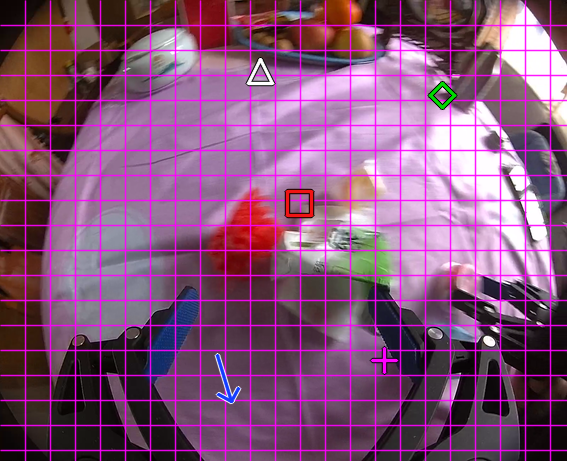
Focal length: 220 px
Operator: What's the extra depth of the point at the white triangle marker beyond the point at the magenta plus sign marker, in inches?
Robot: 5 inches
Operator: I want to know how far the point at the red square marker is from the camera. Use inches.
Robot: 8 inches
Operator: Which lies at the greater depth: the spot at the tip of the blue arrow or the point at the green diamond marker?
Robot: The point at the green diamond marker
